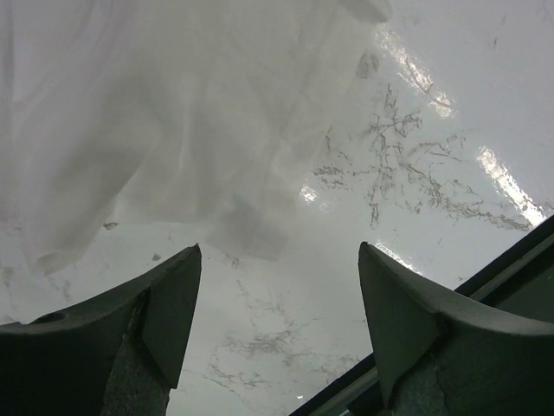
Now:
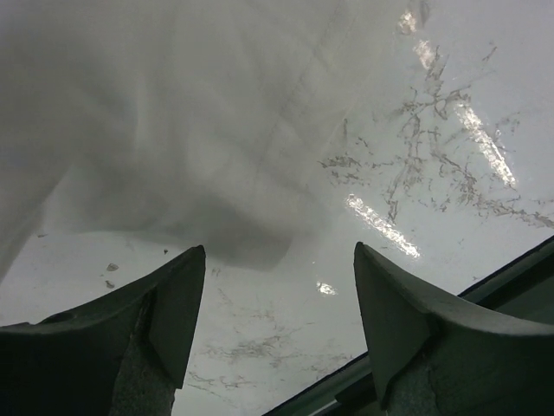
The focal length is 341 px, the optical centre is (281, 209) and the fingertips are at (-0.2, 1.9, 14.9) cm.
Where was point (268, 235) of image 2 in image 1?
[273, 230]
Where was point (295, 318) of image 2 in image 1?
[303, 313]
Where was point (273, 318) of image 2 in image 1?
[283, 311]
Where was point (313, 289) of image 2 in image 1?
[316, 283]
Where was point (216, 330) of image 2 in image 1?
[236, 322]
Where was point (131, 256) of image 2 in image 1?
[171, 247]
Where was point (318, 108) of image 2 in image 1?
[305, 129]
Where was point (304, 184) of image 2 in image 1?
[300, 188]
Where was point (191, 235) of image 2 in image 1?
[216, 229]
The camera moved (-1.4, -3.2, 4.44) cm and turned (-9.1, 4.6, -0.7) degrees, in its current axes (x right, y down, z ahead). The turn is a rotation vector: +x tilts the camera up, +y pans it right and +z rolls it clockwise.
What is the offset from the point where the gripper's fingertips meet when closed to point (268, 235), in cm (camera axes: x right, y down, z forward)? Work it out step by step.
Same point in image 1: (273, 230)
Lens distortion: small
Without the rotation = (273, 230) rotated by (9.1, -4.6, 0.7) degrees = (245, 175)
Parallax in y = 175 − 235 = -60 px
Pixels from centre = 175 − 209 = -34 px
Depth = (focal length × move down − pixels from centre × move ahead) ÷ parallax = (341 × (-3.2) − (-34) × 4.44) ÷ (-60) = (-1091.2 − (-150.96)) ÷ (-60) = -940.24 ÷ (-60) = 15.7 cm
Right of the camera = (x − centre x) × depth ÷ focal length = (268 − 281) × 15.7 ÷ 341 = -0.6 cm
Down from the camera = (y − centre y) × depth ÷ focal length = (235 − 209) × 15.7 ÷ 341 = 1.2 cm
From the fingertips = (right, down, depth) − fingertips = (-0.6, 1.2, 15.7) − (-0.2, 1.9, 14.9) = (-0.4, -0.7, 0.8) cm
Between the fingers? maybe
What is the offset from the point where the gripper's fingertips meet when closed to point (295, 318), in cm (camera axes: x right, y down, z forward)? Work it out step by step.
Same point in image 1: (303, 313)
Lens distortion: small
Without the rotation = (303, 313) rotated by (9.1, -4.6, 0.7) degrees = (274, 256)
Parallax in y = 256 − 318 = -62 px
Pixels from centre = 256 − 209 = 47 px
Depth = (focal length × move down − pixels from centre × move ahead) ÷ parallax = (341 × (-3.2) − 47 × 4.44) ÷ (-62) = (-1091.2 − 208.68) ÷ (-62) = -1299.88 ÷ (-62) = 21.0 cm
Right of the camera = (x − centre x) × depth ÷ focal length = (295 − 281) × 21.0 ÷ 341 = 0.9 cm
Down from the camera = (y − centre y) × depth ÷ focal length = (318 − 209) × 21.0 ÷ 341 = 6.7 cm
From the fingertips = (right, down, depth) − fingertips = (0.9, 6.7, 21.0) − (-0.2, 1.9, 14.9) = (1.1, 4.8, 6.1) cm
Between the fingers? no
